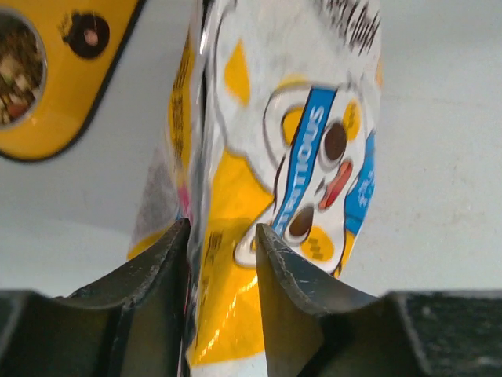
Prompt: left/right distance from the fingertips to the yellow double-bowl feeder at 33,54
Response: Left 220 millimetres

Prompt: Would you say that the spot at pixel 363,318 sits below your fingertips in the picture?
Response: Yes

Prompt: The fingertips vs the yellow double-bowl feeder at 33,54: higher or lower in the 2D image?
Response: Lower

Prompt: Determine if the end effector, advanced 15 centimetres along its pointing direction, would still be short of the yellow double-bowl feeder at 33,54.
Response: Yes

